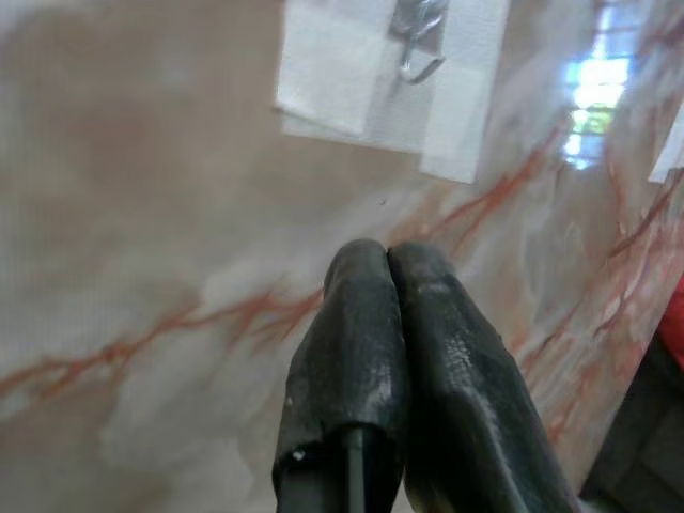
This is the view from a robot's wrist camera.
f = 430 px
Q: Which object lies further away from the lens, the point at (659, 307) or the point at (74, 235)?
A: The point at (659, 307).
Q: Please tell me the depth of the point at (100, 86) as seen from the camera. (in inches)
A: Roughly 3.8 in.
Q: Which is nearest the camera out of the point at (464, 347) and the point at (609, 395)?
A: The point at (464, 347).
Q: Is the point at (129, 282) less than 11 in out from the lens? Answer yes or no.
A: Yes.
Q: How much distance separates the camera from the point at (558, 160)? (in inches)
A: Roughly 9.0 in.
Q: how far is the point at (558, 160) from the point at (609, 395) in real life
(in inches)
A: Roughly 13.6 in.
